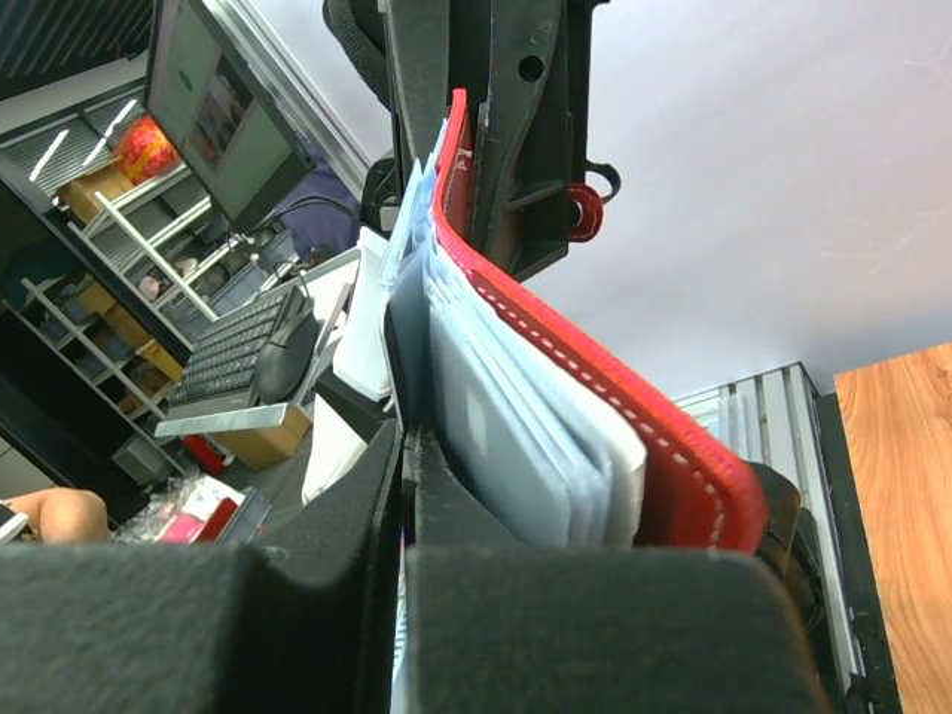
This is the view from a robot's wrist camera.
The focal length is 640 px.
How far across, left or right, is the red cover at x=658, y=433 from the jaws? Best guess: 3.5 cm to the right.
